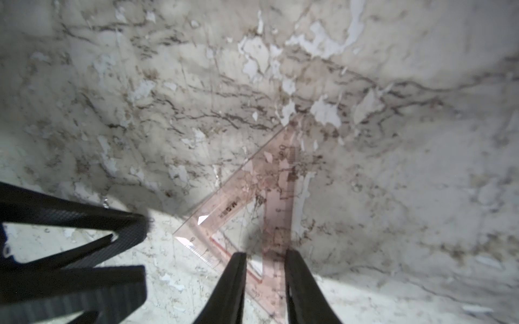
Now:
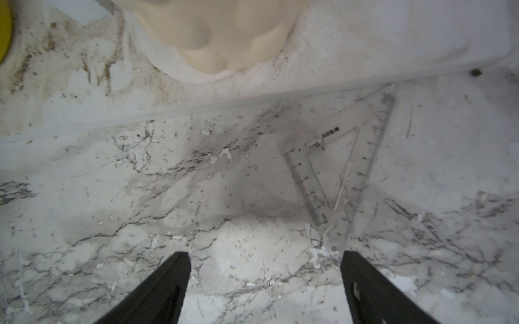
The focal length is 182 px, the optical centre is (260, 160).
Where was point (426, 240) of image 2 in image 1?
out of view
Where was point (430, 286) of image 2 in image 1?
out of view
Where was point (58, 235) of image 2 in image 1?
out of view
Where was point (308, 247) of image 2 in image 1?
out of view
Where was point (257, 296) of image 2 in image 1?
out of view
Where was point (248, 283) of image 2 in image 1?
out of view
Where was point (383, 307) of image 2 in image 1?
on the gripper
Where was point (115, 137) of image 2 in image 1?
out of view
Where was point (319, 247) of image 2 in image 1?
out of view
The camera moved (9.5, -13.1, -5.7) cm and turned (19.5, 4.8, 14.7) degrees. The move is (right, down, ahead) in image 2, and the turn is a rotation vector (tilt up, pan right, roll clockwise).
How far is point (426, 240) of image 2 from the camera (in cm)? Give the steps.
Same point in image 1: out of view, so can't triangulate
Depth by eye ≈ 11.8 cm
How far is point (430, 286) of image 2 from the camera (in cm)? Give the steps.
Same point in image 1: out of view, so can't triangulate
Depth by eye ≈ 11.8 cm
